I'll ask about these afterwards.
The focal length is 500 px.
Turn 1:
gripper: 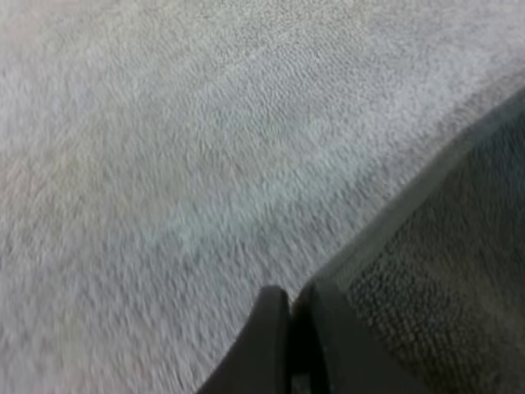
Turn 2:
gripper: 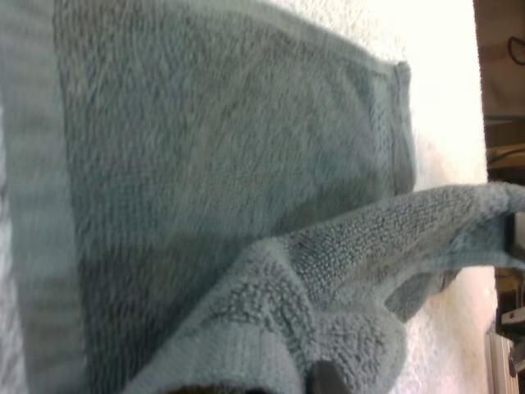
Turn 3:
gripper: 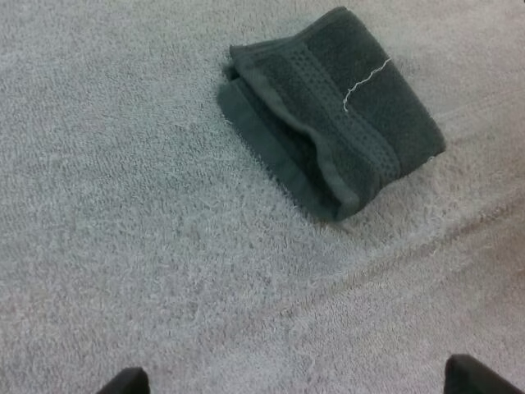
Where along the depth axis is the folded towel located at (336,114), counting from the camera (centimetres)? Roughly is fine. 34 centimeters
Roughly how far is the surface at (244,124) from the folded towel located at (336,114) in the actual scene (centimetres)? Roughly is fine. 6 centimeters
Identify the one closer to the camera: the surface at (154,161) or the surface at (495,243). The surface at (154,161)
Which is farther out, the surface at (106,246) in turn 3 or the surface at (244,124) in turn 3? The surface at (244,124) in turn 3
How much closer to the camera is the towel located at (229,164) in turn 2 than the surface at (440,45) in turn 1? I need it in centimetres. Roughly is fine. 7 centimeters
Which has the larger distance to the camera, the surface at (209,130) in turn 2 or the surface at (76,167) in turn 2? The surface at (209,130) in turn 2
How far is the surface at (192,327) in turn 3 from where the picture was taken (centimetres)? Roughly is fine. 27 centimeters
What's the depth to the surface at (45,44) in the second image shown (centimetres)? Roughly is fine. 9 centimeters
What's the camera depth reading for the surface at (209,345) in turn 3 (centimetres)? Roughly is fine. 27 centimeters
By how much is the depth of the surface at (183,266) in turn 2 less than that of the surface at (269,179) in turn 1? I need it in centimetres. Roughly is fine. 7 centimeters
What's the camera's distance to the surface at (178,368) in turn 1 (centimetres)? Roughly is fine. 16 centimeters
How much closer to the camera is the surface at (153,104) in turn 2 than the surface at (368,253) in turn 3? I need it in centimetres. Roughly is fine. 23 centimeters
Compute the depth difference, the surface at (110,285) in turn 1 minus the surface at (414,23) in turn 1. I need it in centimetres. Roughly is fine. -3 centimeters
